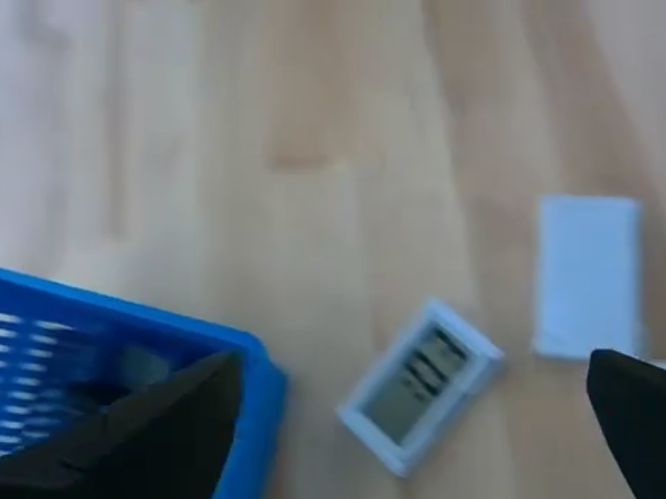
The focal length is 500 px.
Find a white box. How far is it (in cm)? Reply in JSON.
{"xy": [586, 277], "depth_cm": 18.2}
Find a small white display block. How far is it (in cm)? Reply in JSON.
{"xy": [418, 383], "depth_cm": 19.3}
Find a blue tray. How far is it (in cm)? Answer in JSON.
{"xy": [16, 353], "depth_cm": 23.2}
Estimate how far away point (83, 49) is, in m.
0.303
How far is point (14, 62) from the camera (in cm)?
31.9
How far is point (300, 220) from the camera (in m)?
0.236
